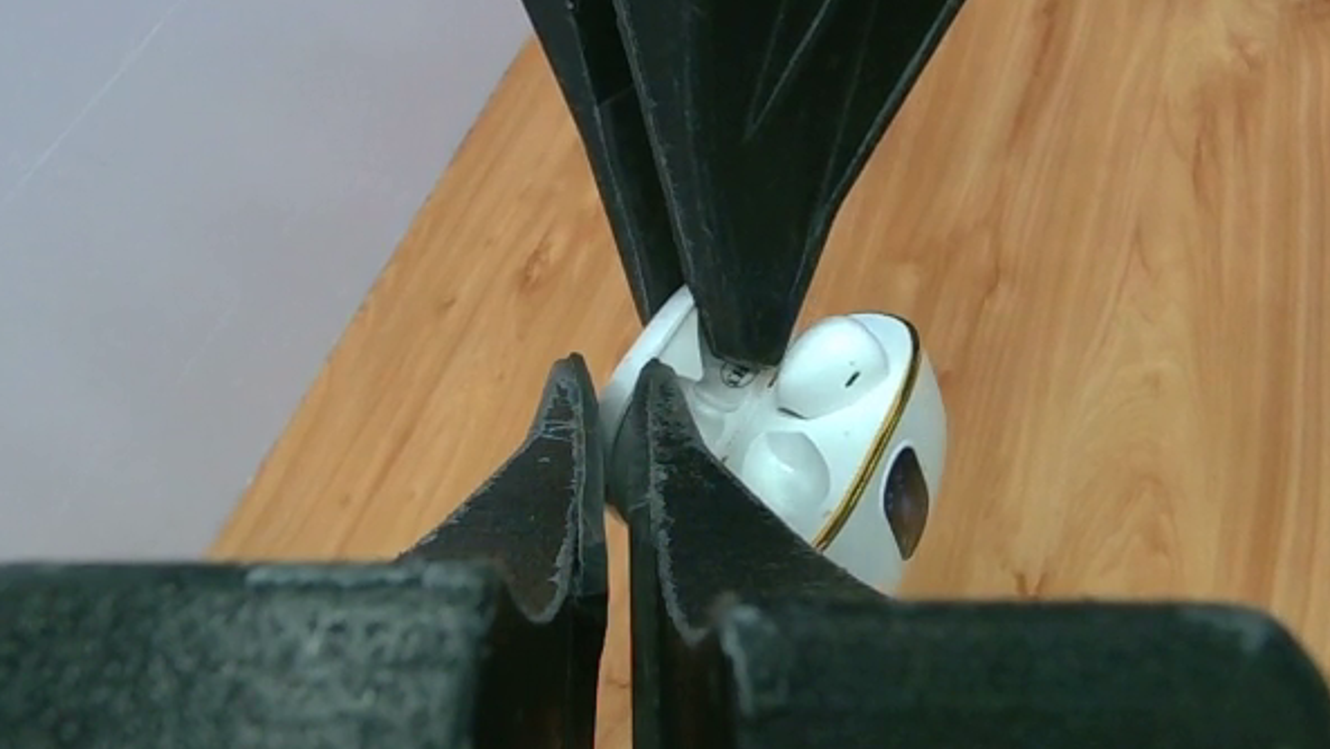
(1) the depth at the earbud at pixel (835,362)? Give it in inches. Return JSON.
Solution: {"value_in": 5.9}
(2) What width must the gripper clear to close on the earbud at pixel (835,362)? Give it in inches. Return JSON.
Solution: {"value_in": 0.7}
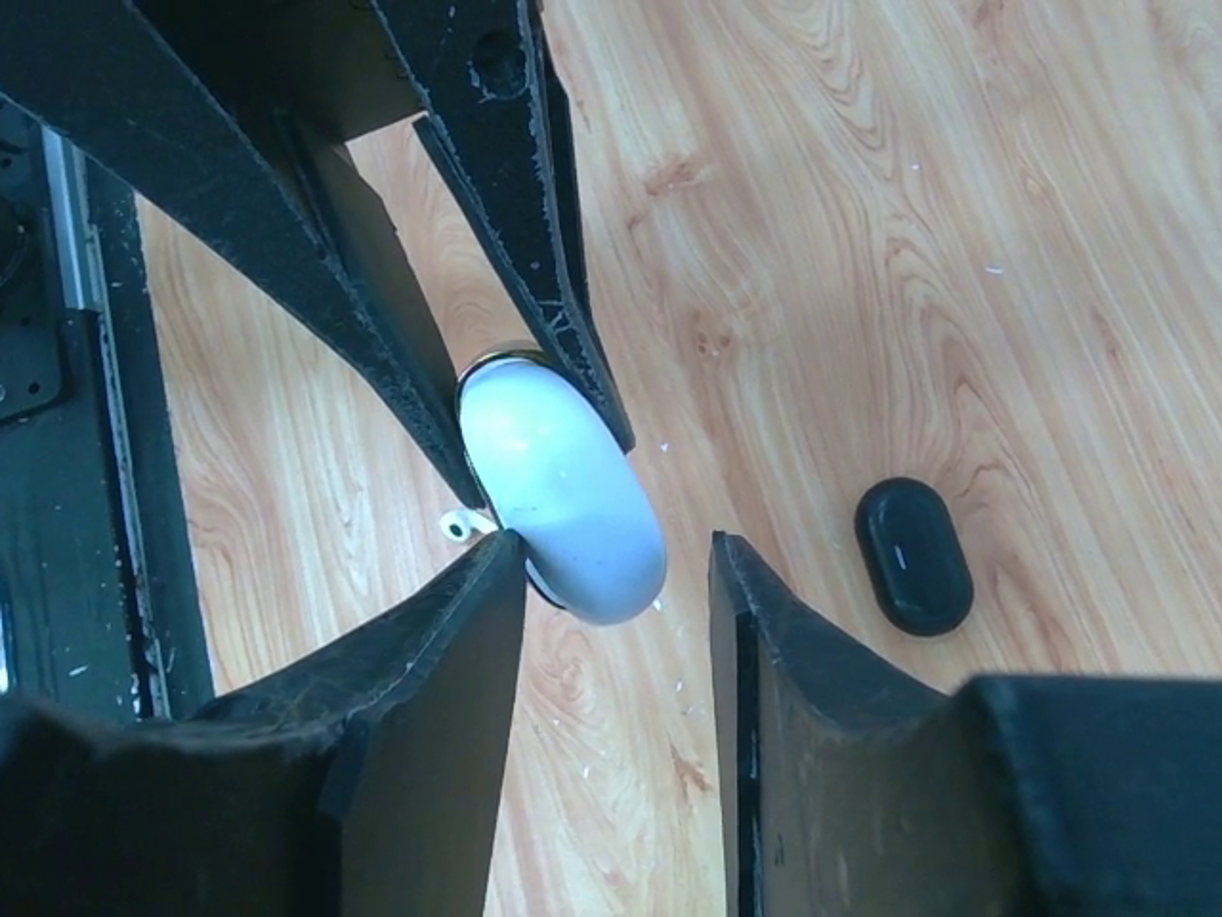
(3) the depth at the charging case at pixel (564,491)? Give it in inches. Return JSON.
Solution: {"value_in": 5.4}
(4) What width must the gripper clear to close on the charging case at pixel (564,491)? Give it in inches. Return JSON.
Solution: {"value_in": 1.0}
